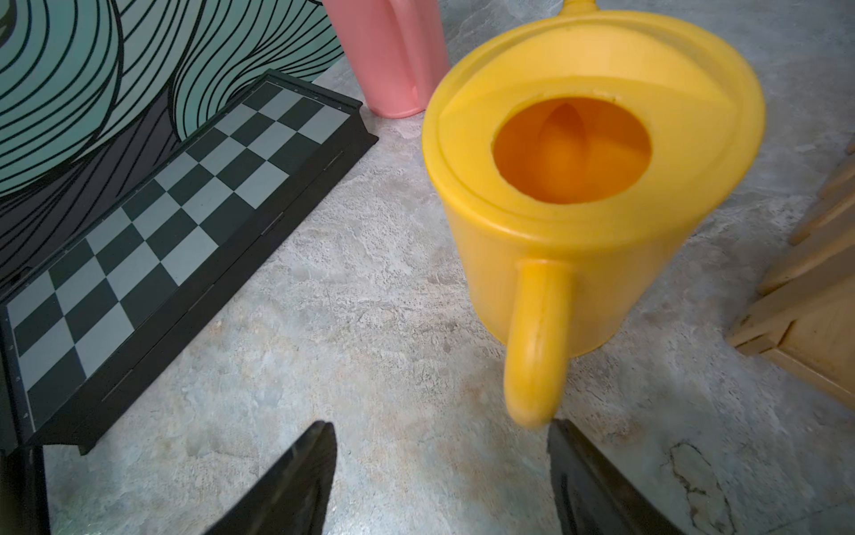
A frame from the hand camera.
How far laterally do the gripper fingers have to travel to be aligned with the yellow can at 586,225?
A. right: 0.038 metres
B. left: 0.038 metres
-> A
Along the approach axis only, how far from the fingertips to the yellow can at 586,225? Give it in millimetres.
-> 11 millimetres.
